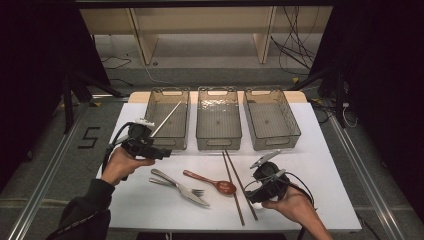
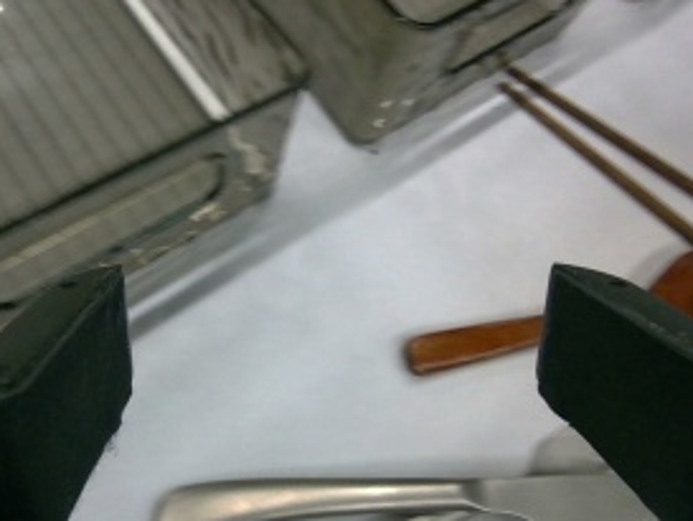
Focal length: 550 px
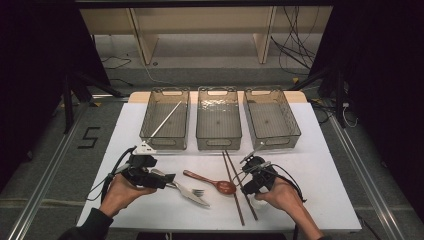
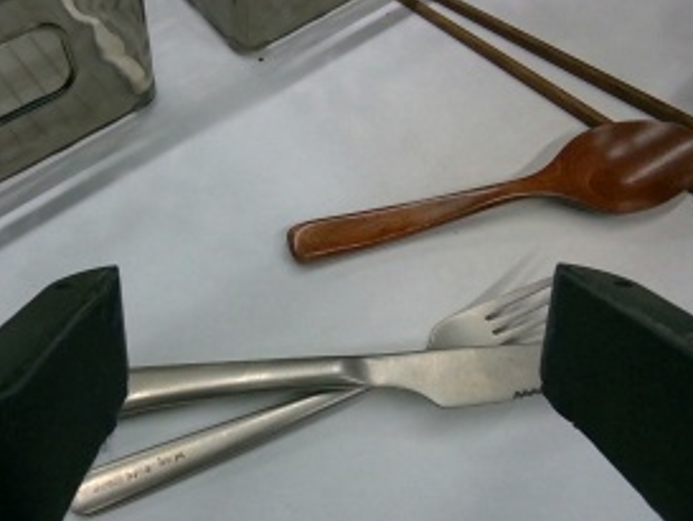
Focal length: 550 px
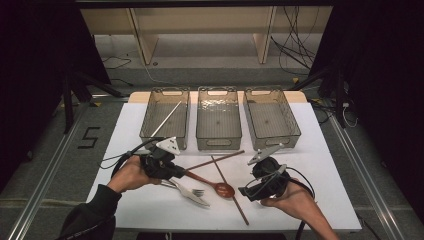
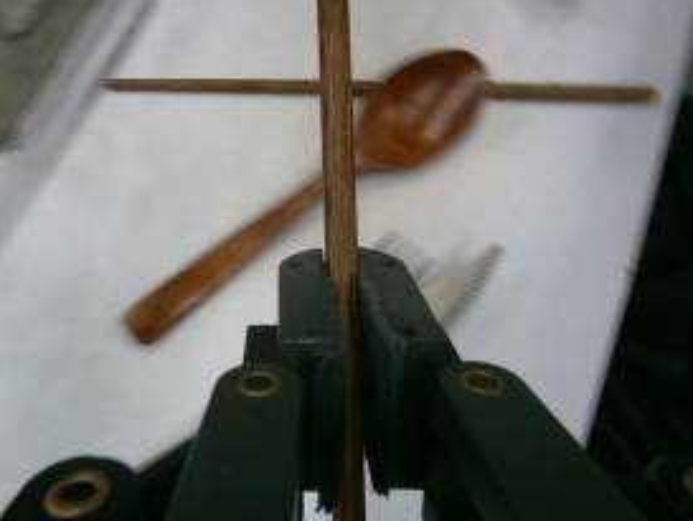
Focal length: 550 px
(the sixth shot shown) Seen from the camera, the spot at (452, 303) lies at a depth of 0.212 m.
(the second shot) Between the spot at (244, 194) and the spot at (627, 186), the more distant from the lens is the spot at (627, 186).
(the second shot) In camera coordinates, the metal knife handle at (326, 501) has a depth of 0.193 m.
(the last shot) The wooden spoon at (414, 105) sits 0.231 m from the camera.
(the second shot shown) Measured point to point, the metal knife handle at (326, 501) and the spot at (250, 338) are 0.064 m apart.
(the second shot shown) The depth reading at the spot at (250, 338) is 0.211 m.
